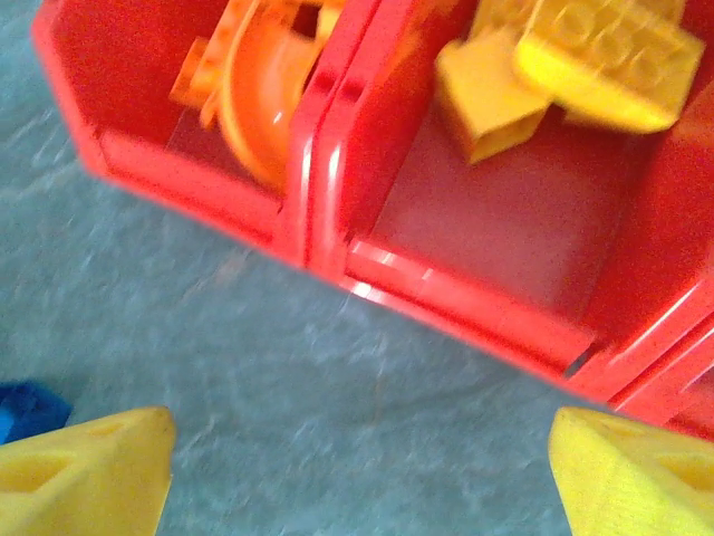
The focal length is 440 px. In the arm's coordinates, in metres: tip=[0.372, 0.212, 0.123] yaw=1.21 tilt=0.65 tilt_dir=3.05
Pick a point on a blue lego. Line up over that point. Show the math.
Blue lego: pixel (30, 410)
Going straight down, the gripper lands at: (409, 381)
Gap right in the picture ≈ -0.175 m
Gap up in the picture ≈ -0.015 m
Picture right, in the arm's axes = (cos(yaw), sin(yaw)) = (cos(1.21), sin(1.21)) = (0.353, 0.936)
Picture up, in the arm's axes = (-sin(yaw), cos(yaw)) = (-0.936, 0.353)
Move = gap right × picture right + gap up × picture up = -0.175 × (0.353, 0.936) + (-0.015) × (-0.936, 0.353) = (-0.048, -0.169) m
Target = tip + move = (0.372, 0.212) + (-0.048, -0.169) = (0.324, 0.043) m
Length of the move = √((-0.048)² + (-0.169)²) = 0.176 m
Lined up to begin with (within 0.02 m)? 0.176 ≥ 0.02, so no
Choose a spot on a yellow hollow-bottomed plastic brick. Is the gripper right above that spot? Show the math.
Yellow hollow-bottomed plastic brick: pixel (608, 58)
Going straight down, the gripper lands at: (409, 381)
Gap right in the picture ≈ 0.076 m
Gap up in the picture ≈ 0.115 m
Picture right, in the arm's axes = (cos(yaw), sin(yaw)) = (cos(1.21), sin(1.21)) = (0.353, 0.936)
Picture up, in the arm's axes = (-sin(yaw), cos(yaw)) = (-0.936, 0.353)
Move = gap right × picture right + gap up × picture up = 0.076 × (0.353, 0.936) + 0.115 × (-0.936, 0.353) = (-0.081, 0.112) m
Target = tip + move = (0.372, 0.212) + (-0.081, 0.112) = (0.291, 0.324) m
Length of the move = √((-0.081)² + 0.112²) = 0.138 m
Lined up (within 0.02 m)? 0.138 ≥ 0.02, so no
